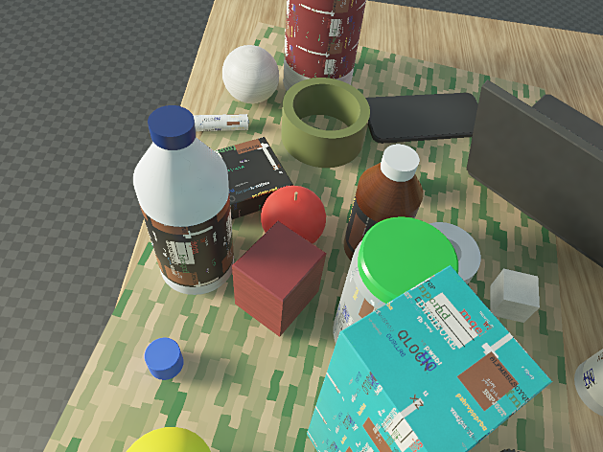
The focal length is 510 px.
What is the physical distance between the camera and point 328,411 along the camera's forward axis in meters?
0.330

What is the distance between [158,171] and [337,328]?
19.7 cm

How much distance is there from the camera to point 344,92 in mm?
597

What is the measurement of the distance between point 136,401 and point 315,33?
40.6cm

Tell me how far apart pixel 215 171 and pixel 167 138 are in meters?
0.051

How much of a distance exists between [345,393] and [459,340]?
0.238ft

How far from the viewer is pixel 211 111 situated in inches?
24.61

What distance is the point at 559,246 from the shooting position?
547mm

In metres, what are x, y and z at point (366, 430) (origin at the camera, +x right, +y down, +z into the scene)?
(0.036, 0.112, 0.278)

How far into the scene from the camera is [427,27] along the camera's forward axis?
764 millimetres

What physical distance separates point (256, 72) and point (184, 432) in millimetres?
388

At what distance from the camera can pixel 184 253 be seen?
42.5cm

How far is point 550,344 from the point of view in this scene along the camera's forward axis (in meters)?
0.478

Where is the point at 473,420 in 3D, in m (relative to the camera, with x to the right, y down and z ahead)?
(0.078, 0.089, 0.227)

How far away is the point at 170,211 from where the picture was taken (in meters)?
0.378

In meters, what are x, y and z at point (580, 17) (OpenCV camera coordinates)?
(1.341, -1.005, 2.378)

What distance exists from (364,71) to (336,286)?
13.16 inches

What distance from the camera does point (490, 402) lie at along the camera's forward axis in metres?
0.232
